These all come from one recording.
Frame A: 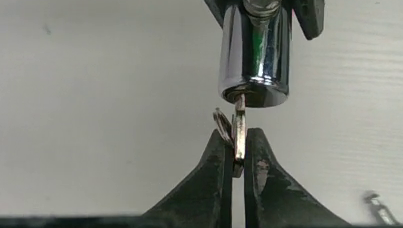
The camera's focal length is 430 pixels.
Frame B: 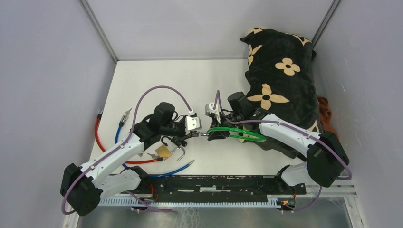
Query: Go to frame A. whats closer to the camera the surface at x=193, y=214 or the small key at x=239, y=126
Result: the surface at x=193, y=214
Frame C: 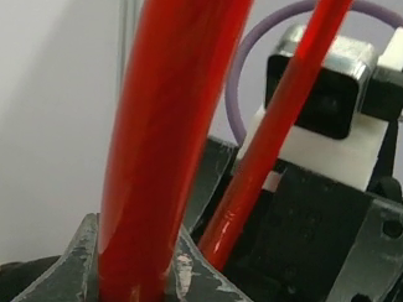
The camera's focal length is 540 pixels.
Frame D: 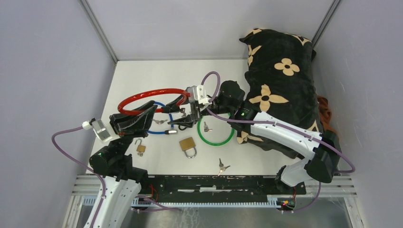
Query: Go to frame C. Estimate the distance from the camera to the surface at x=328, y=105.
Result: approximately 9.5 inches
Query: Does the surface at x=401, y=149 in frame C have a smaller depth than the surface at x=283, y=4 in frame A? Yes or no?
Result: no
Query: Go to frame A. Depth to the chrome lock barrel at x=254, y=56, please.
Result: approximately 4.8 inches
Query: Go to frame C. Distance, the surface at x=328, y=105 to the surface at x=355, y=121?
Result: approximately 0.7 inches
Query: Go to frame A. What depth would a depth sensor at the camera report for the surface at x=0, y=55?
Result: approximately 13.3 inches
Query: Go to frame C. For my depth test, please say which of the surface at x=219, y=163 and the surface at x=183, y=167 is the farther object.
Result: the surface at x=219, y=163
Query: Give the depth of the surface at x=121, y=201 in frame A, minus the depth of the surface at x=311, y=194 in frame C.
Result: 2.8 inches
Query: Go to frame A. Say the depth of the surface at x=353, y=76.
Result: approximately 11.1 inches
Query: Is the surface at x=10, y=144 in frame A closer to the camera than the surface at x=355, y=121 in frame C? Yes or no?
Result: no
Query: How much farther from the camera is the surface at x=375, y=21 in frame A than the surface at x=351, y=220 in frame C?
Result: 2.1 inches
